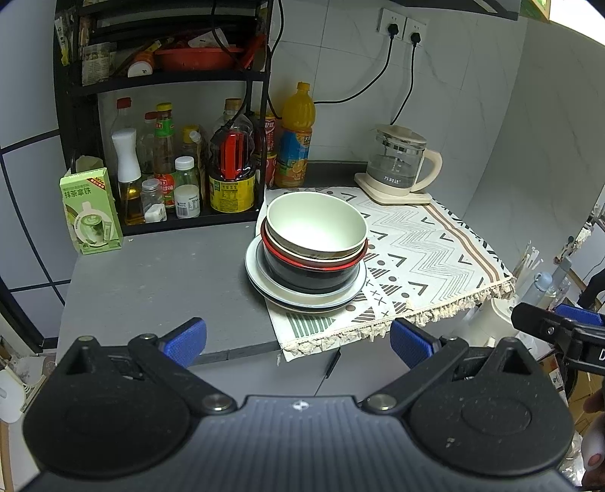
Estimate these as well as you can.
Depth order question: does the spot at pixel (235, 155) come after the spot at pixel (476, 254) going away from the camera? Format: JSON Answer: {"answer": false}
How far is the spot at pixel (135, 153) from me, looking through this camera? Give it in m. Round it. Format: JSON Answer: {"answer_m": 0.47}
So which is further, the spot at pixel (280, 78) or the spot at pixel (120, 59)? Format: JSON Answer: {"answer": "spot at pixel (280, 78)"}
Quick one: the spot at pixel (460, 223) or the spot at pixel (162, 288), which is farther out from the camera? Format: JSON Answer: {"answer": "spot at pixel (460, 223)"}
